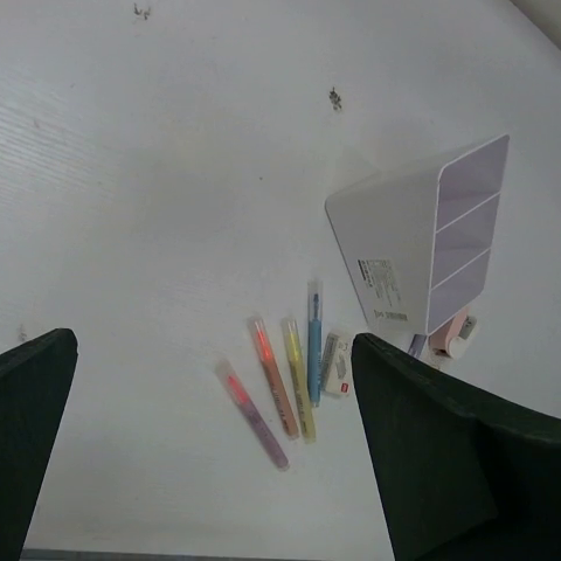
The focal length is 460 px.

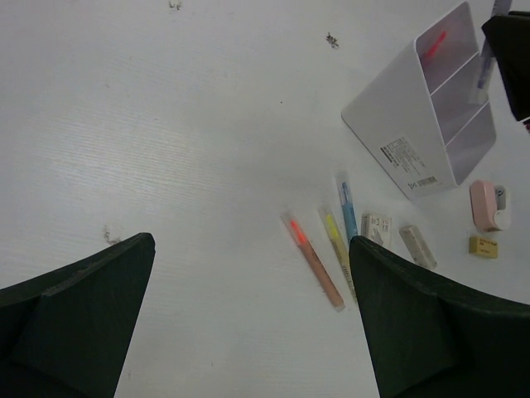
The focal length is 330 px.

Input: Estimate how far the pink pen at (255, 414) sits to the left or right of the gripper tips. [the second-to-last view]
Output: 1.1 in right.
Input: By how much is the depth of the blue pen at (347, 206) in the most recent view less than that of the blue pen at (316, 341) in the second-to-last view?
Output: 2.4 in.
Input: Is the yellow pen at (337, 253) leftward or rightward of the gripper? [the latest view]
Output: Right.
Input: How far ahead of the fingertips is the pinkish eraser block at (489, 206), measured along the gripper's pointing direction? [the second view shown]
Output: Roughly 6.8 in.
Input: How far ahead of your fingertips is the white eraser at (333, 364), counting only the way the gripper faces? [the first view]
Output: Roughly 5.3 in.
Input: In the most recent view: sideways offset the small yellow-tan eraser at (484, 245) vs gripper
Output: 11.1 in right.
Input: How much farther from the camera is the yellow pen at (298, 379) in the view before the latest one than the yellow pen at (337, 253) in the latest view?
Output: 2.6 in.
